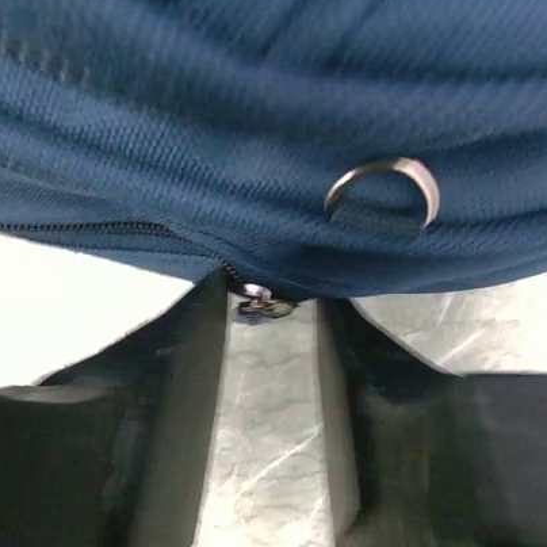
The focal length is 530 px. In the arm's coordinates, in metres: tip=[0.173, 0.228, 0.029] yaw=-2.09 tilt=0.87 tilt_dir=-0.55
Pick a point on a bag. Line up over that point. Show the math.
Bag: pixel (279, 33)
Going straight down, the gripper lands at: (271, 285)
Offset right in the picture: about 0.002 m
Offset up in the picture: about 0.041 m
Picture right, in the arm's axes = (cos(yaw), sin(yaw)) = (cos(-2.09), sin(-2.09)) = (-0.496, -0.868)
Picture up, in the arm's axes = (-sin(yaw), cos(yaw)) = (0.868, -0.496)
Move = offset right * picture right + offset up * picture up = 0.002 * (-0.496, -0.868) + 0.041 * (0.868, -0.496) = (0.035, -0.022) m
Goal = tip + move = (0.173, 0.228) + (0.035, -0.022) = (0.208, 0.206) m
Distance to move = sqrt(0.035^2 + (-0.022)^2) = 0.041 m
Lined up before the move (within 0.02 m)? 0.041 >= 0.02, so no
